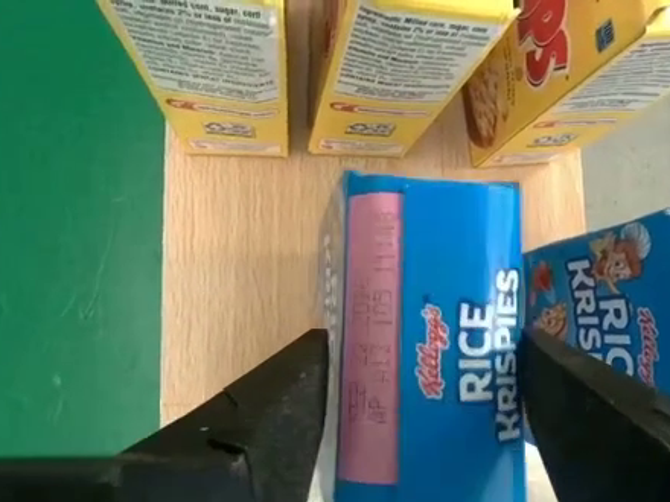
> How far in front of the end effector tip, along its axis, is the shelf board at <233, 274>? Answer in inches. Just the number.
4.0
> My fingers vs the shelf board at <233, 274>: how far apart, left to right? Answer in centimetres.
7.8 left
